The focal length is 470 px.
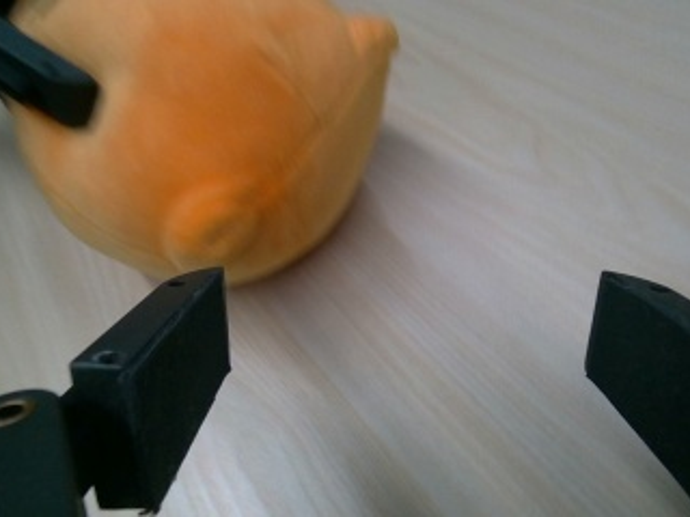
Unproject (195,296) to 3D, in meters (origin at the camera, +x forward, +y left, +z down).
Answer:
(0.087, 0.027, 0.007)

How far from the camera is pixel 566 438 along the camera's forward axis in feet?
0.447

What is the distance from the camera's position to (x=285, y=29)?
14.3cm

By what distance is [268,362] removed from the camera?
6.66 inches

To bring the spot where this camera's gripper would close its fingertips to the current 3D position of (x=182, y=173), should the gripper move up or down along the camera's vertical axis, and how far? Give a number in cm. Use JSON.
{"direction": "up", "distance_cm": 3.1}

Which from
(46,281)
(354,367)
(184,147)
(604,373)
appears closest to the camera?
(604,373)

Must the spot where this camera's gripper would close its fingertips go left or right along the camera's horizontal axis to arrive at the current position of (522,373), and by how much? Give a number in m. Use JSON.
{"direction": "right", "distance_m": 0.045}

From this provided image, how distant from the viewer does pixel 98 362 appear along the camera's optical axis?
0.064 m

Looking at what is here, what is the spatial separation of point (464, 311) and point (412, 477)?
0.194 ft

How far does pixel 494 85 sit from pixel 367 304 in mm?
146

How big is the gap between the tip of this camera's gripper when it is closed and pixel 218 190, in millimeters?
62

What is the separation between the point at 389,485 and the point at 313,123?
0.112m

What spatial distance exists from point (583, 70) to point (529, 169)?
81mm

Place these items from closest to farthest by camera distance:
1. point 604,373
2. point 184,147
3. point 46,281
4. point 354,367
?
point 604,373
point 184,147
point 354,367
point 46,281

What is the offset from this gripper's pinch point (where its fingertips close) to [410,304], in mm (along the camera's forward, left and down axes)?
(61, -12, 11)

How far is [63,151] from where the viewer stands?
0.484 feet

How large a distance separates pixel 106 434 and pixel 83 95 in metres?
0.117

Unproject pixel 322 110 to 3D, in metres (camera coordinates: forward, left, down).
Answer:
(0.148, 0.007, -0.046)

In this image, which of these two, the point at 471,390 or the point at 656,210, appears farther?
the point at 656,210

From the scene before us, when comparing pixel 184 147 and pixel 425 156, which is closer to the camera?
pixel 184 147

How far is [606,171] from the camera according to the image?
19.5cm

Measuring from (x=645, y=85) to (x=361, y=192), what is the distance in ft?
0.497

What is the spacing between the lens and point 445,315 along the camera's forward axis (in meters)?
0.168

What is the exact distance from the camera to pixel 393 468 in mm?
140

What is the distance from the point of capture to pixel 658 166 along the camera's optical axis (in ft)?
0.629

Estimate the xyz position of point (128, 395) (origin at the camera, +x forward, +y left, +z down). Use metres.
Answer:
(0.063, 0.029, 0.018)

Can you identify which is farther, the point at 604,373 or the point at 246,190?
the point at 246,190
